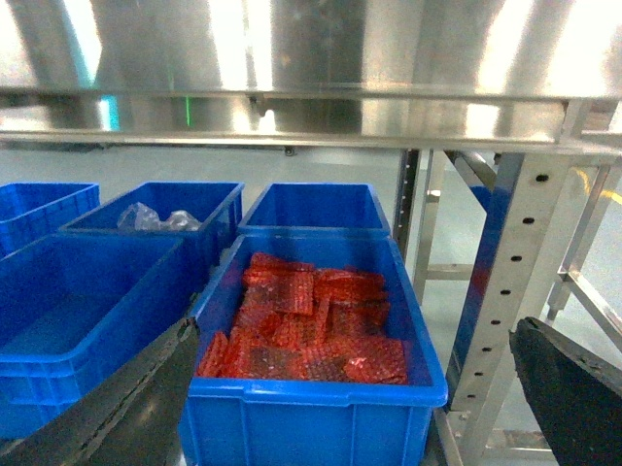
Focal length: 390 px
TCP aim correction toward the blue bin @ <238, 421> ... Left 10.9 cm, then down 35.9 cm
fingertip plane to the blue bin @ <238, 421> ... 22.2 cm
